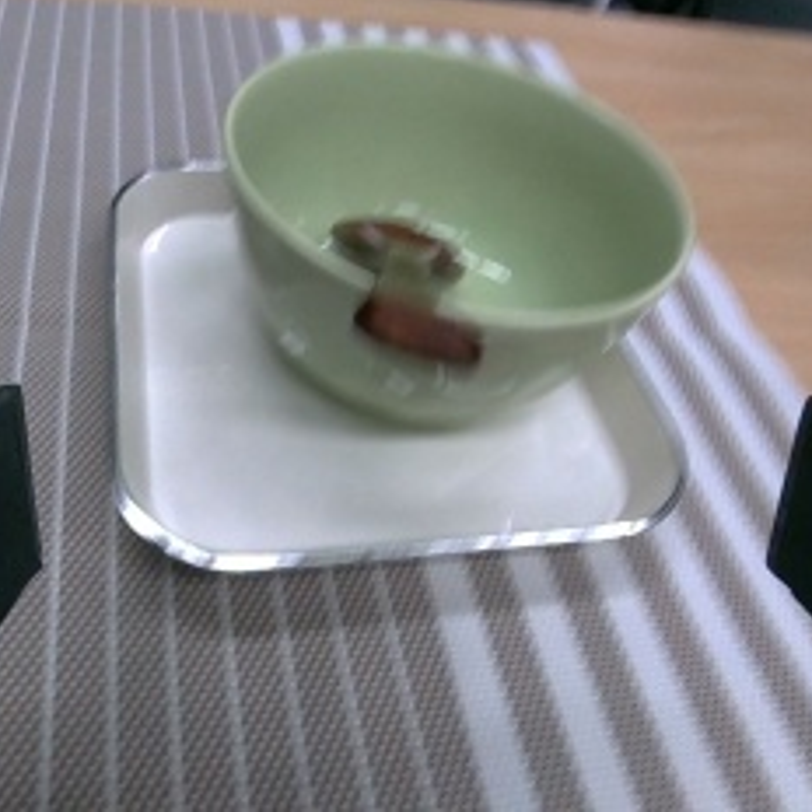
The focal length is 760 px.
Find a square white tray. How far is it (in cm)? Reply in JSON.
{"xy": [274, 481], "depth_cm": 19.9}
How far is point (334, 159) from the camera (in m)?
0.240
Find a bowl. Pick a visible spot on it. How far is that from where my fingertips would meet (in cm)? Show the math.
Where the fingertips would meet: at (397, 443), depth ≈ 11.4 cm
Bowl: at (463, 215), depth ≈ 25.6 cm
Ahead = object depth − fingertip depth = 25.6 − 11.4 = 14.2 cm
Right of the fingertips ≈ 3.5 cm
Down from the fingertips ≈ -6.7 cm
Distance = √(ahead² + right² + down²) = √(14.2² + 3.5² + (-6.7)²) = 16.1 cm
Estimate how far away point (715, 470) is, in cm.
23.1
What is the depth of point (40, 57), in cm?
32.4
